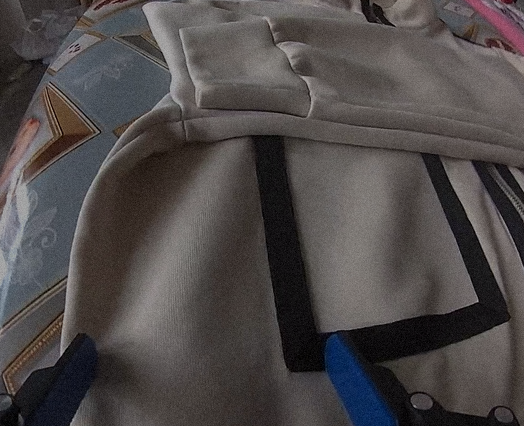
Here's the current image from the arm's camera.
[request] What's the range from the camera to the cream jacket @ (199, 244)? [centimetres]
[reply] About 13.3 centimeters.
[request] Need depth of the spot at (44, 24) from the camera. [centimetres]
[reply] About 100.2 centimeters.
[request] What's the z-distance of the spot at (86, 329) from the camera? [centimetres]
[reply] About 10.5 centimeters.
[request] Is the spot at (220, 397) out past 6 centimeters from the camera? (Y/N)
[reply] Y.
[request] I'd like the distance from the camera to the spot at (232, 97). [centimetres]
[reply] About 16.9 centimeters.
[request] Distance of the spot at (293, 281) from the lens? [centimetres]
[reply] About 13.1 centimeters.
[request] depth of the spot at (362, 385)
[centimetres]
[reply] About 8.2 centimeters.
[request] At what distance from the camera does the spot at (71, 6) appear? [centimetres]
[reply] About 113.3 centimeters.
